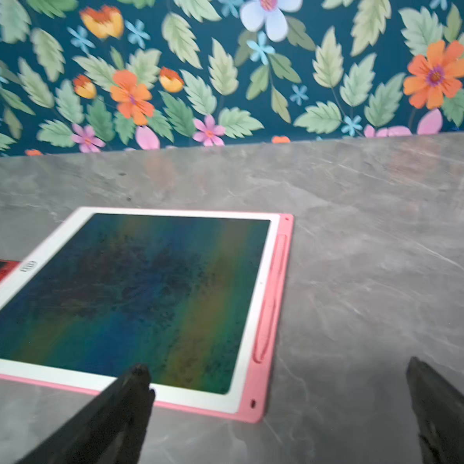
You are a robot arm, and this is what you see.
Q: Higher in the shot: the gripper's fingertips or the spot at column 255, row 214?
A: the spot at column 255, row 214
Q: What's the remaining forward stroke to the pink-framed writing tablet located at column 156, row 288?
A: 0.136 meters
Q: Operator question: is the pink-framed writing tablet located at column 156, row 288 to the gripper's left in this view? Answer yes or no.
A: yes
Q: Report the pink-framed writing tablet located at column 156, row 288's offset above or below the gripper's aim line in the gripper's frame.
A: 0.068 meters down
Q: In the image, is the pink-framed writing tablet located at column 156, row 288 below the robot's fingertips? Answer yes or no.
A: no
